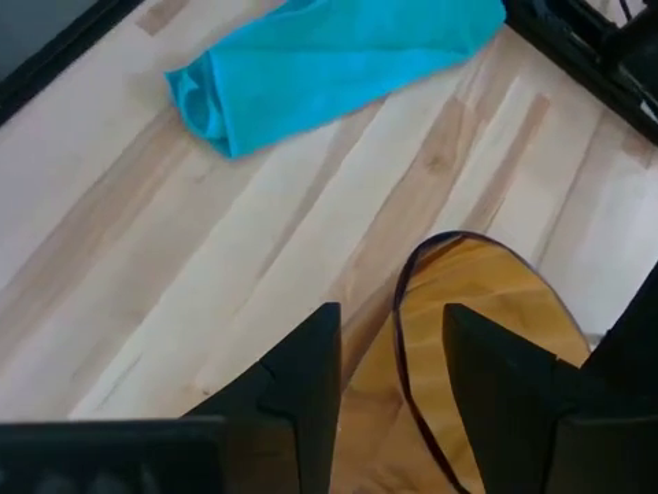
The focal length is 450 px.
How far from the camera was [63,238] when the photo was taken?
0.287 metres

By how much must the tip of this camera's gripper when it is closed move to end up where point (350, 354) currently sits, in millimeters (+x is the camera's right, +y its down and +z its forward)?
(-3, 57, 207)

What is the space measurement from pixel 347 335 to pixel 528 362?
249mm

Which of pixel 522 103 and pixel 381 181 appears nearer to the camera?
pixel 381 181

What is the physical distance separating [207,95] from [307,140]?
78 millimetres

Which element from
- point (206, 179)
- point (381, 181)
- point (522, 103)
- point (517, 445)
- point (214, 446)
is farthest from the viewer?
point (522, 103)

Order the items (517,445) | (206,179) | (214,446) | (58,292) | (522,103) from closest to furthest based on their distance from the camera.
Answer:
(214,446) < (517,445) < (58,292) < (206,179) < (522,103)

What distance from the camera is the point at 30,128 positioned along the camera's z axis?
0.972ft

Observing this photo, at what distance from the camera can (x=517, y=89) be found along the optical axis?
0.413 meters

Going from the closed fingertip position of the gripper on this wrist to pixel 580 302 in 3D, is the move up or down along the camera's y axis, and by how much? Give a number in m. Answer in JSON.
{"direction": "down", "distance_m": 0.029}

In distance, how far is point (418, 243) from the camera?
0.349 m

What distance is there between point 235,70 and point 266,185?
0.274ft

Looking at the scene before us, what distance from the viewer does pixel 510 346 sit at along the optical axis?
0.079 meters

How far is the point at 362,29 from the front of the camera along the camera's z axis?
1.180 ft

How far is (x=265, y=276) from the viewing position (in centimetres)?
31.3

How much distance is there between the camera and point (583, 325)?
0.368m

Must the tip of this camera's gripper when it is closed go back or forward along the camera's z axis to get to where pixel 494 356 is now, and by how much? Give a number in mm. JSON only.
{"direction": "back", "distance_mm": 31}

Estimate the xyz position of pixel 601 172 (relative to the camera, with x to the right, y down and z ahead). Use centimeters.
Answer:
(26.6, -7.3, 41.5)

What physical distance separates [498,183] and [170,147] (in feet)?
0.875

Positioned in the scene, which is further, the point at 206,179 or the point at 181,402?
the point at 206,179

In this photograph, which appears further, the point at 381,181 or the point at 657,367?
the point at 381,181

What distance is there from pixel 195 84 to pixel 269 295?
154 mm

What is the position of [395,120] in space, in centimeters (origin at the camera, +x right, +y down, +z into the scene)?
(5.6, -10.6, 37.1)

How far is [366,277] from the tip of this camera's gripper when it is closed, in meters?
0.223

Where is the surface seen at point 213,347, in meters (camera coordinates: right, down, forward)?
(-0.074, 0.065, 0.293)

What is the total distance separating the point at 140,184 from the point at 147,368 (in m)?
0.120

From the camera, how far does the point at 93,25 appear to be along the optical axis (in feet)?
1.056
